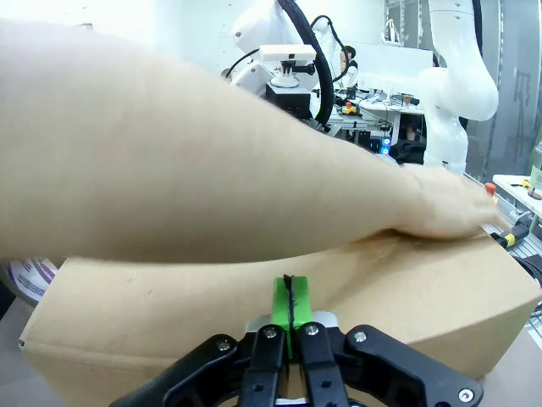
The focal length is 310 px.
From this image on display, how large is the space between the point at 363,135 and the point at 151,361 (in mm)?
2223

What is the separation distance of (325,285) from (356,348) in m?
0.087

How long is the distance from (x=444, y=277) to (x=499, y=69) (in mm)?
3668

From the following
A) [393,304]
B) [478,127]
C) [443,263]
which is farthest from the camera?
[478,127]

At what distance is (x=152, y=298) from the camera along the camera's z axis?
0.538 ft

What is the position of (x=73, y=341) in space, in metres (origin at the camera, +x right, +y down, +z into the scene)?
(-0.105, 0.071, 0.129)

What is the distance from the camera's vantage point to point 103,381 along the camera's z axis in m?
0.133

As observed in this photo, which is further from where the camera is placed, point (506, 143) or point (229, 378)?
point (506, 143)

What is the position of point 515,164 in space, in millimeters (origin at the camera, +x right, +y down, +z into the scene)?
(2665, -459, 2527)

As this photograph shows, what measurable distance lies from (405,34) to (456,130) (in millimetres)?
4669

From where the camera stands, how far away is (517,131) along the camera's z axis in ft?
7.906

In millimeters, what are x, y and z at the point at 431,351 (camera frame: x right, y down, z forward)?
(94, 84, 147)

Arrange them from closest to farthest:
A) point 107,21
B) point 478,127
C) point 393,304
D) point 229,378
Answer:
point 229,378 < point 393,304 < point 478,127 < point 107,21

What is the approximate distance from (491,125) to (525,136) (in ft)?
1.698

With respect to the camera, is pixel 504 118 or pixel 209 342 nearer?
pixel 209 342

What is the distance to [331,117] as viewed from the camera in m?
2.071

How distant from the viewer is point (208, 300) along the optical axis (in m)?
0.165

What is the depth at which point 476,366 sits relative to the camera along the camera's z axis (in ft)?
0.599

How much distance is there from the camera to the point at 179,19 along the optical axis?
415.0 cm

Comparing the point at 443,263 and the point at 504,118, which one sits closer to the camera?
the point at 443,263

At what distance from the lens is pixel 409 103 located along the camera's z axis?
2123mm

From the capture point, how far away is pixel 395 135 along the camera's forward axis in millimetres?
2243

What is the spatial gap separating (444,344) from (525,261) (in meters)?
0.611
